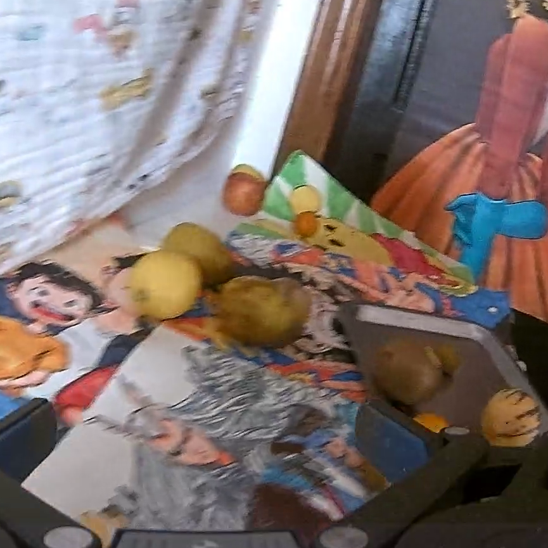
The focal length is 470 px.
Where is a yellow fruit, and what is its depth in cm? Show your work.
Pixel: (165, 282)
Opposite edges: (130, 273), (197, 296)
Apparent size = √((197 − 130)² + (296 − 273)²) = 71 px
True size ≈ 5.6 cm
Depth = focal length × true size ÷ apparent size = 470 × 5.6 ÷ 71 = 37.1 cm
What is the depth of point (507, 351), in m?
0.442
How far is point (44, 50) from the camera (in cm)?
25.2
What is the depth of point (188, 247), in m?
0.427
